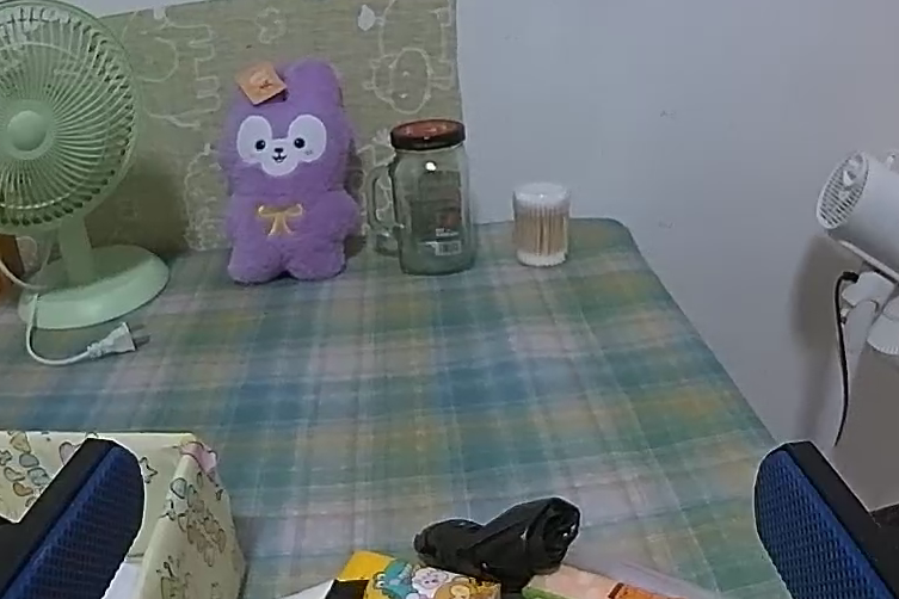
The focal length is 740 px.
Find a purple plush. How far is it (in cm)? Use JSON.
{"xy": [285, 150], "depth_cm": 70.7}
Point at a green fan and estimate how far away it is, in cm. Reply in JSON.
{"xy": [26, 97], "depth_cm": 54.7}
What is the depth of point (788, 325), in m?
0.926
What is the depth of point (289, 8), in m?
0.737
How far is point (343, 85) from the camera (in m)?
0.771
